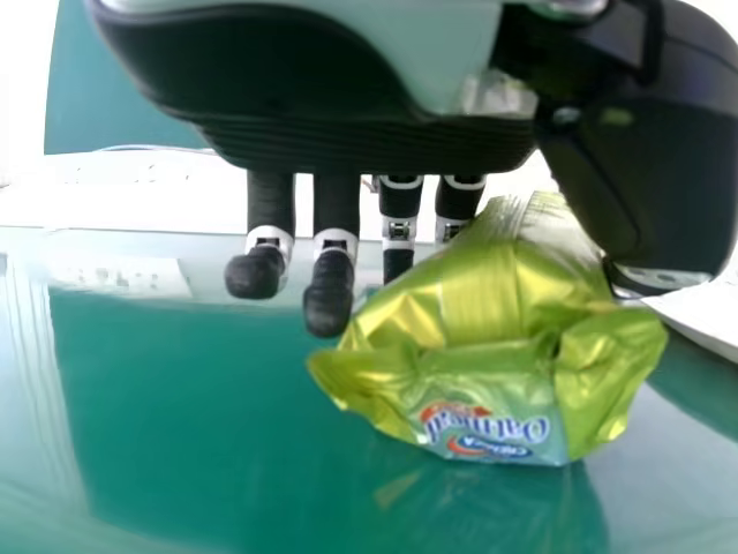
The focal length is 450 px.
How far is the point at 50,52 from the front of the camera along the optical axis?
1.409ft

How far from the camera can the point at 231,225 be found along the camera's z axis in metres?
0.40

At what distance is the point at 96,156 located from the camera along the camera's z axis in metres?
0.44

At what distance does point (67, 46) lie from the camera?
16.85 inches

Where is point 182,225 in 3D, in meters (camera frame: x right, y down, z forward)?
(-0.179, -0.036, 0.394)

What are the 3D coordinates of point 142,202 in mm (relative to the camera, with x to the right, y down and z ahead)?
(-227, -60, 401)

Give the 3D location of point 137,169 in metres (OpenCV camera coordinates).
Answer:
(-0.248, -0.099, 0.425)

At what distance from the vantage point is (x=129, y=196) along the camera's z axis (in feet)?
1.33

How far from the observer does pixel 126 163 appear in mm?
430

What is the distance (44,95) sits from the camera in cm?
43.7

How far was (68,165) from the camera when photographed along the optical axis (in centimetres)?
43.3

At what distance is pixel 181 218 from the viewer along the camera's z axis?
0.39 m
